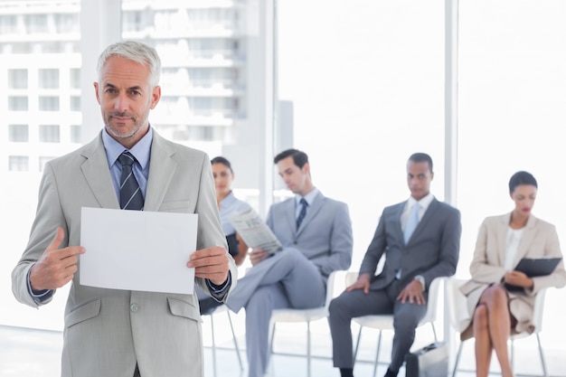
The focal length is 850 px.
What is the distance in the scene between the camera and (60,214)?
202 cm

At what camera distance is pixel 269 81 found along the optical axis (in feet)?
23.6

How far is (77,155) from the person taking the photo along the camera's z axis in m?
2.07

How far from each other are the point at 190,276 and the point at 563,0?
5.11 metres

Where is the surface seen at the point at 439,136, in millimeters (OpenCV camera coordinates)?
(1214, -406, 6598)

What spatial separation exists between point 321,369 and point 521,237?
1.90m

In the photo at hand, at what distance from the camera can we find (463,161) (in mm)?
6531

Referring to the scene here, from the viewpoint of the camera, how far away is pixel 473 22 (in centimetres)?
649

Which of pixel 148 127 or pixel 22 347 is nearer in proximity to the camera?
pixel 148 127

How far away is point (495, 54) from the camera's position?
6.41 meters

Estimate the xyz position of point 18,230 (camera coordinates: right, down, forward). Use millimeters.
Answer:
(-2500, 393, 8062)

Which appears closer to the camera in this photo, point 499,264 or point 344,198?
point 499,264

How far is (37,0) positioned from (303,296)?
4.18 metres

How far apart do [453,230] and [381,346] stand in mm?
1607

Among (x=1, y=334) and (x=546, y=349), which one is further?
(x=1, y=334)

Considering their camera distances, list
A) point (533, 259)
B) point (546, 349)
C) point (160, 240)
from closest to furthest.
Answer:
1. point (160, 240)
2. point (533, 259)
3. point (546, 349)

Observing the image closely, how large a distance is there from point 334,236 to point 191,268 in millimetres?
3957

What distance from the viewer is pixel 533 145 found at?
20.7 ft

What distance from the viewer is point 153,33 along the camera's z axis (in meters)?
7.61

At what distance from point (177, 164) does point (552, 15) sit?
4.89m

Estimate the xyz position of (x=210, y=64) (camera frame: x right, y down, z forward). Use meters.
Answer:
(-0.62, -1.06, 7.31)

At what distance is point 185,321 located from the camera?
80.0 inches

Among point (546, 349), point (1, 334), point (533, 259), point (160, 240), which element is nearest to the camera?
point (160, 240)
